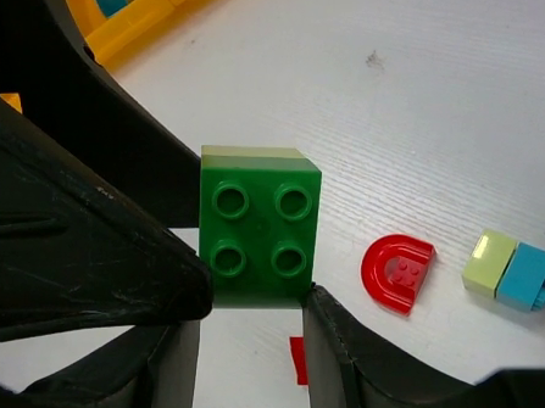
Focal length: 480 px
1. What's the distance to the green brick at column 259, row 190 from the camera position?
Approximately 4.8 in.
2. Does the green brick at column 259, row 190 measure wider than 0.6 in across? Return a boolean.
True
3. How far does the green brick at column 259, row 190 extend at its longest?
Approximately 1.8 in.
